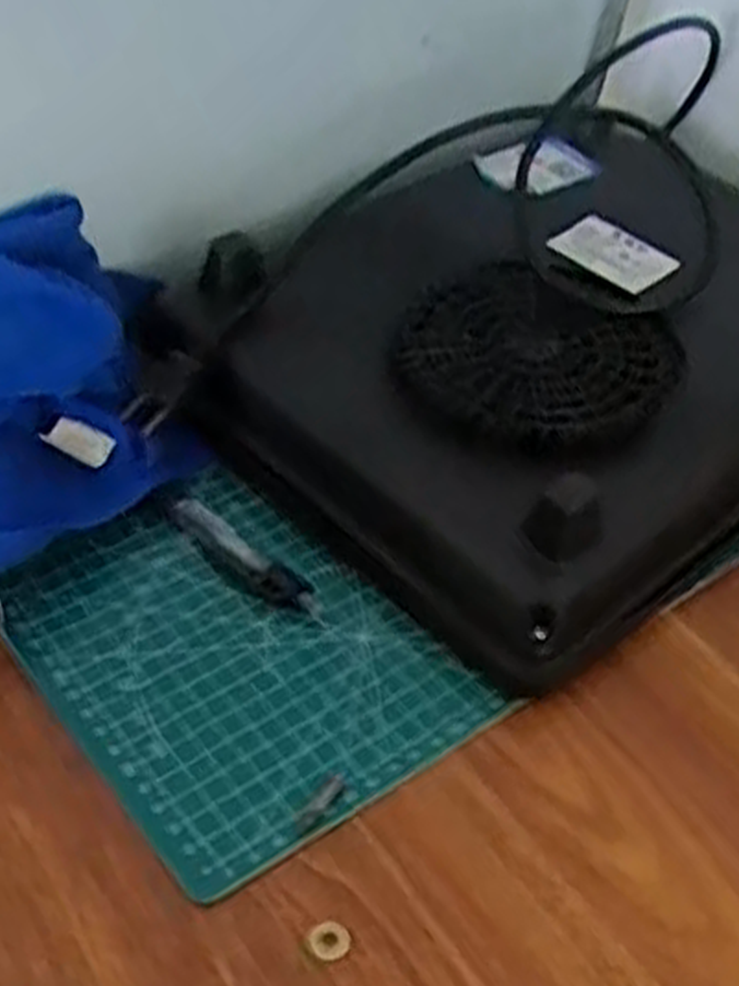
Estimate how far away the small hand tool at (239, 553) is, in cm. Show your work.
Edge pixels: (168, 507), (316, 615)
Actual span across the view ≈ 7.4 cm
Span in the image = sqrt((316 - 168)^2 + (615 - 507)^2) = 183 px
Focal length ≈ 1140 px
Depth = focal length * actual span / span in the image = 1140 * 7.4 / 183 = 46.1 cm
